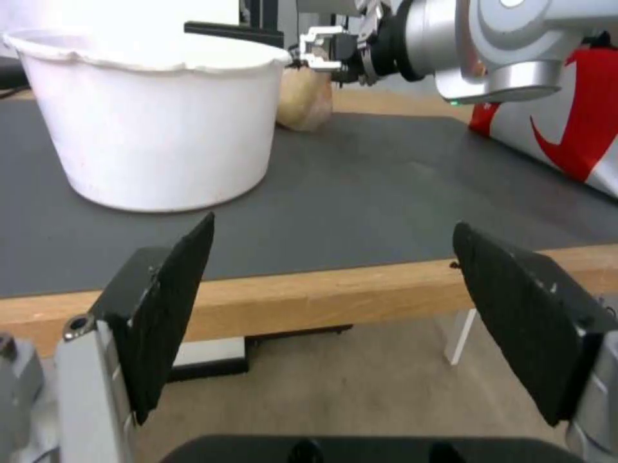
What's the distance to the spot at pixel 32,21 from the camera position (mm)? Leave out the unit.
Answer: 647
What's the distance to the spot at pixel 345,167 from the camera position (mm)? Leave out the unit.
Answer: 375
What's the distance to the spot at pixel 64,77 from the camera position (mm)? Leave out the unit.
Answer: 203
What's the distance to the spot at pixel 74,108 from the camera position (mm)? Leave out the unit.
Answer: 215
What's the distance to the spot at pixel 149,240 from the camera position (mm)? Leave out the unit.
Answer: 228
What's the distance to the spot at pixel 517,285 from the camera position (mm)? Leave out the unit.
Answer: 91
